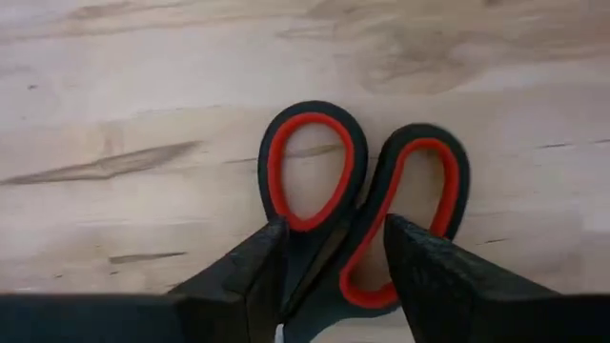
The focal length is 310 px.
[request] Tell me the distance from the viewpoint to point <366, 164>. (Unit: meters) No need to be exact.
[reply] about 0.11 m
[request] Tell me the distance from the viewpoint to point <220, 14>. (Unit: meters) No need to be exact.
[reply] about 0.12 m
[request] Tell me the distance from the viewpoint to point <59, 224>. (Unit: meters) No need to be exact.
[reply] about 0.13 m
